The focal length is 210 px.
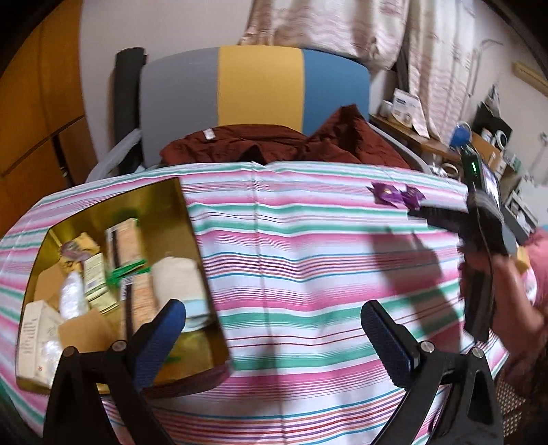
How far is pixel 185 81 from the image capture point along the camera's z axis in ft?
2.181

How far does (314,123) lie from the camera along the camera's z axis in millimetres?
868

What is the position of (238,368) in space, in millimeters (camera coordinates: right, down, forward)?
(-30, 116, 161)

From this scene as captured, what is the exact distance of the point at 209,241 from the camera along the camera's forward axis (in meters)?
0.264

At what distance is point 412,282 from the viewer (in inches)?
9.37

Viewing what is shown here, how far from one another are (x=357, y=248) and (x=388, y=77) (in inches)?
57.81

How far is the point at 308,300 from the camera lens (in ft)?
0.732

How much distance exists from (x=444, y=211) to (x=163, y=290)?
30.4 centimetres

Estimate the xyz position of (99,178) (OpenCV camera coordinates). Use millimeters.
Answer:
(-535, -188, 469)

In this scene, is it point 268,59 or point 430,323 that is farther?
point 268,59

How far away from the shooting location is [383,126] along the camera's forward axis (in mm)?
1022

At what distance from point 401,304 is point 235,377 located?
0.205 metres

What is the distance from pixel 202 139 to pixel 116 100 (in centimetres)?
58.0

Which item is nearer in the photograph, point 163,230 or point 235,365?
point 235,365

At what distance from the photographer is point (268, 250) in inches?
10.38

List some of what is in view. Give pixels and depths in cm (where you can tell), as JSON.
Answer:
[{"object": "gold tin", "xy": [182, 205]}, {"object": "striped cloth", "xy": [308, 239], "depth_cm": 28.4}, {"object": "green clothespin", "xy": [128, 270], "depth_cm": 21.0}, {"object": "maroon garment", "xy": [274, 145], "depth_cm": 82.7}]

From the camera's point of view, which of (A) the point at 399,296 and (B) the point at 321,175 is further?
(B) the point at 321,175

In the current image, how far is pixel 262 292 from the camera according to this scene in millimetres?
218
